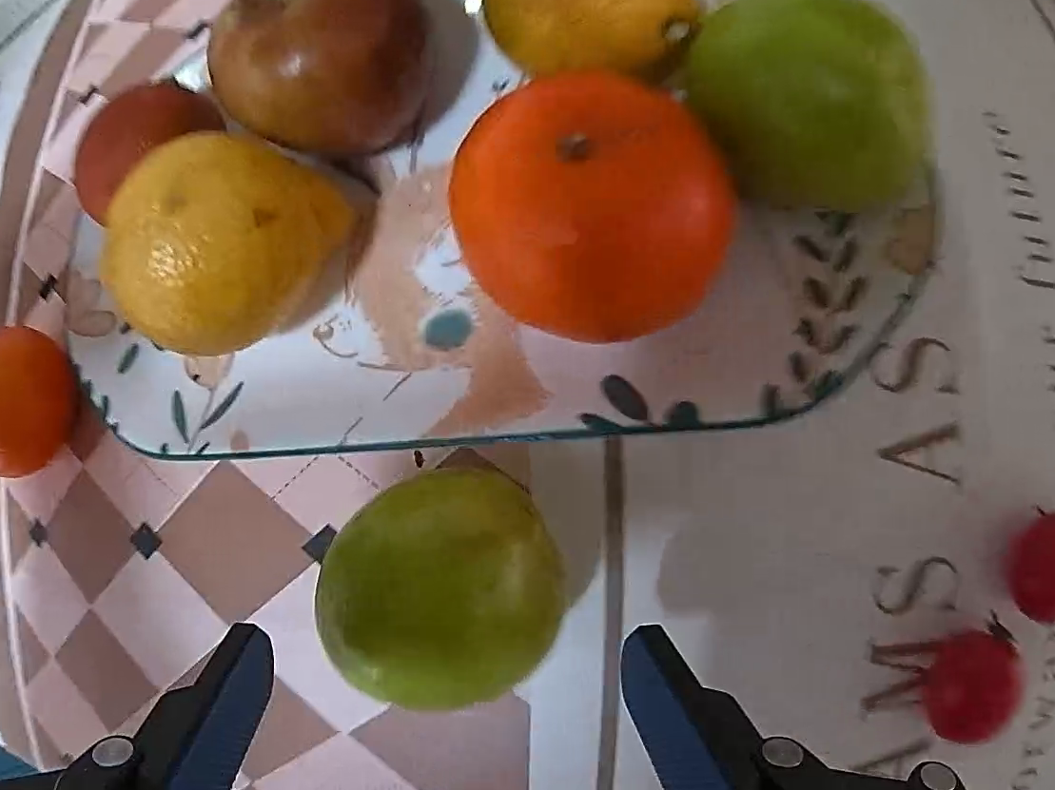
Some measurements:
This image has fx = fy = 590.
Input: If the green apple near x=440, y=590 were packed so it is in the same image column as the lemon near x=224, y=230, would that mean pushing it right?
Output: no
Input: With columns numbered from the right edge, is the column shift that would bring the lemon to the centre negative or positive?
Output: negative
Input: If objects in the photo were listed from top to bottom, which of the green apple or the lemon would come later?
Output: the green apple
